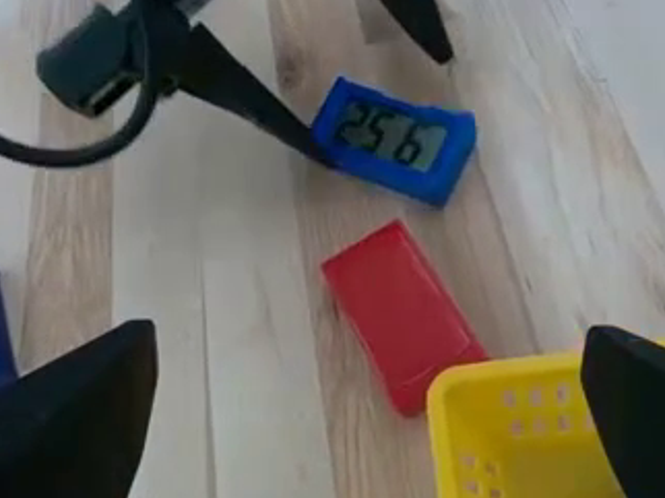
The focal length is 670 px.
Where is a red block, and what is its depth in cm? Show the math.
Location: (395, 302)
Edge pixels: (363, 342), (444, 293)
Apparent size = sqrt((444 - 363)^2 + (342 - 293)^2) = 95 px
True size ≈ 3.2 cm
Distance = focal length * true size / apparent size = 670 * 3.2 / 95 = 22.6 cm
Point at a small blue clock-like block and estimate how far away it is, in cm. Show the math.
Location: (399, 143)
Edge pixels: (320, 110), (465, 164)
Apparent size = sqrt((465 - 320)^2 + (164 - 110)^2) = 155 px
True size ≈ 6.5 cm
Distance = focal length * true size / apparent size = 670 * 6.5 / 155 = 28.1 cm
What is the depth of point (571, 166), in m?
0.252
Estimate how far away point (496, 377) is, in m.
0.172
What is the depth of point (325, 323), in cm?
25.6
